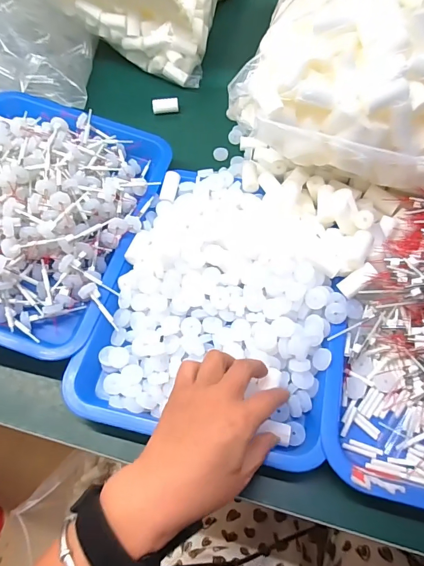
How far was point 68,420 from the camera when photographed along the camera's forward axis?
397 millimetres

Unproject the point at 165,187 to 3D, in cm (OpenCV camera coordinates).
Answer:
(-5.9, -12.2, 50.6)

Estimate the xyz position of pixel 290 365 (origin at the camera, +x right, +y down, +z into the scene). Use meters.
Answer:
(0.076, 0.081, 0.388)

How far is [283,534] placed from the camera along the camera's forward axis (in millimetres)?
512

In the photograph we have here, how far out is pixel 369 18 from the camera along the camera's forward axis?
375mm

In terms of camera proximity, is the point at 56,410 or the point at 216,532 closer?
the point at 56,410

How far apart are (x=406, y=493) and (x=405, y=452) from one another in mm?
48

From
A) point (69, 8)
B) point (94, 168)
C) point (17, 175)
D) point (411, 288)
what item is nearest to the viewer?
point (411, 288)

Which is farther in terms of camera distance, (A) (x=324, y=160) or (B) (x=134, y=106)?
(B) (x=134, y=106)

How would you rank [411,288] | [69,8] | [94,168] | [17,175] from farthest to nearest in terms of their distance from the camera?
[69,8]
[94,168]
[17,175]
[411,288]

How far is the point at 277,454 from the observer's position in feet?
1.14

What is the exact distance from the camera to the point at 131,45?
0.64 metres

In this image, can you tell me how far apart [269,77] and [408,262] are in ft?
0.73

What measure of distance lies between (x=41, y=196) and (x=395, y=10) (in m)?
0.39

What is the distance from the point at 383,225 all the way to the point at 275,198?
125 mm

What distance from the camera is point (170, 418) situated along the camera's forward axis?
0.31m

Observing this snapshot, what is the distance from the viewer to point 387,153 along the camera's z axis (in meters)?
0.40

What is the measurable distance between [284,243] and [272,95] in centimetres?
15.0

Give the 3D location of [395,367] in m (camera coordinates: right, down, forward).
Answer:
(0.184, 0.084, 0.397)

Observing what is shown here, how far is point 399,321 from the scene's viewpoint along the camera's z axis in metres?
0.40

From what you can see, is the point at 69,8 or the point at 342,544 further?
the point at 69,8

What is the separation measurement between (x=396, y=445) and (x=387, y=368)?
72 mm

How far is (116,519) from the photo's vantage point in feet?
0.81
